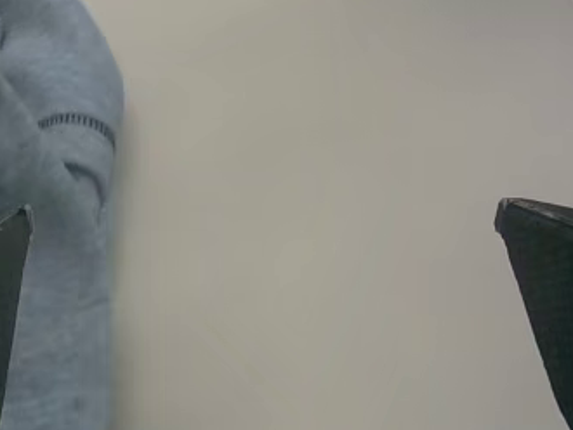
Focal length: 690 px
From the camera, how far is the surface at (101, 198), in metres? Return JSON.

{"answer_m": 0.185}

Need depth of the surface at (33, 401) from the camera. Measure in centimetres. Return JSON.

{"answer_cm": 15.1}

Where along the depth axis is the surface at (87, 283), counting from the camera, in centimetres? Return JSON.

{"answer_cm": 16.9}

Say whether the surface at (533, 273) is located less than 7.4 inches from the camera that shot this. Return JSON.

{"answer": true}

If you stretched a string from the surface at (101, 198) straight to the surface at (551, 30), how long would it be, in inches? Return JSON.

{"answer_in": 9.5}

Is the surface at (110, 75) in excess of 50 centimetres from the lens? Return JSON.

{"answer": false}

